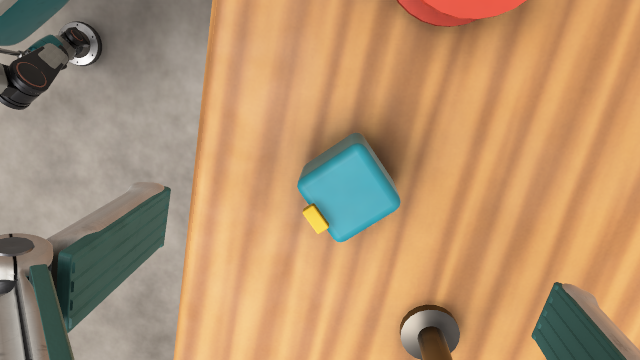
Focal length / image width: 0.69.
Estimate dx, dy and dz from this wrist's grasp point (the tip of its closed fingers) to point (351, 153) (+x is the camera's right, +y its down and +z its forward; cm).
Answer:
(0.2, -4.3, 4.3)

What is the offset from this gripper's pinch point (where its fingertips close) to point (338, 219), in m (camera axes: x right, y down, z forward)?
(-0.004, -0.011, 0.052)

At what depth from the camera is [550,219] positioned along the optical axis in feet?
0.843

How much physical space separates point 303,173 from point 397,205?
0.163 ft

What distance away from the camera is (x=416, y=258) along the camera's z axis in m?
0.268

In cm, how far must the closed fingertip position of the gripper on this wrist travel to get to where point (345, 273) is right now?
10.7

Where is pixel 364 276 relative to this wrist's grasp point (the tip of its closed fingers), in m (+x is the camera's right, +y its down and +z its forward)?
(0.014, 0.028, 0.103)

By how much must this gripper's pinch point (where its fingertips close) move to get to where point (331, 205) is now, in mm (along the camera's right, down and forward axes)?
(-7, -18, 50)

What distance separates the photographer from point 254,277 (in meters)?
0.277

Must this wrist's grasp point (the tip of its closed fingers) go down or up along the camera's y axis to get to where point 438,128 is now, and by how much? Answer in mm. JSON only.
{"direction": "up", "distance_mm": 59}

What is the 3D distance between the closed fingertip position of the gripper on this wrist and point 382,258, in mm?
104

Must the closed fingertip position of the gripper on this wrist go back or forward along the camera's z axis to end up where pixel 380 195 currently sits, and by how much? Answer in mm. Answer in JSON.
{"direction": "forward", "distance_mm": 48}

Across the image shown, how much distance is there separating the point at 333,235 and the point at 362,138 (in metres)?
0.052

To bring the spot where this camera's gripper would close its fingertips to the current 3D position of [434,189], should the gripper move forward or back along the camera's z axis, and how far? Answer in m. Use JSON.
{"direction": "forward", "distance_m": 0.087}

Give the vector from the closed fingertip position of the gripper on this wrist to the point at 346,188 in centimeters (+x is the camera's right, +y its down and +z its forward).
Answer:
(0.0, -2.7, 4.8)

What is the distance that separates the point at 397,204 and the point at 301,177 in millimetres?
49

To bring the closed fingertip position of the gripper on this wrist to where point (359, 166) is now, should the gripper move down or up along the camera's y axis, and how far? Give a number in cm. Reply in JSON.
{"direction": "up", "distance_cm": 3.7}

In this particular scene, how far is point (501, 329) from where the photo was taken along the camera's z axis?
277 millimetres

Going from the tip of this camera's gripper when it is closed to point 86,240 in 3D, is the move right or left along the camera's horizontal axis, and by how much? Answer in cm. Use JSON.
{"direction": "left", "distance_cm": 7.5}

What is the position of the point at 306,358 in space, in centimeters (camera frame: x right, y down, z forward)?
(-0.9, 11.6, 29.0)
